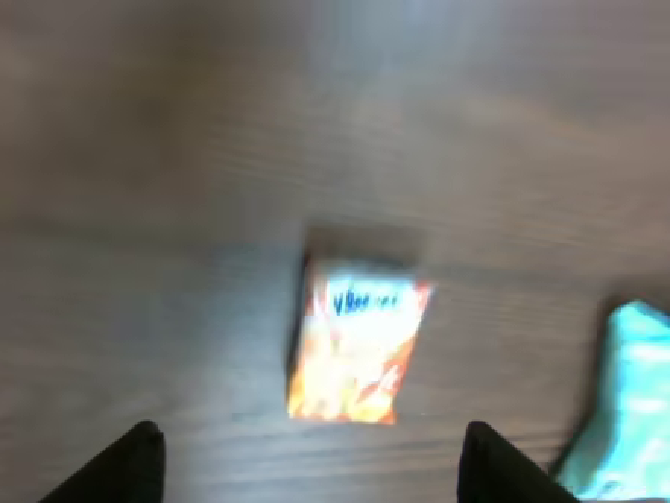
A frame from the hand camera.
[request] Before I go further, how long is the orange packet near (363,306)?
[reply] 7.4 cm
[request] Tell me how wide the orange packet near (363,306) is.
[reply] 5.1 cm
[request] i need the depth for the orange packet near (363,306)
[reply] 21.8 cm
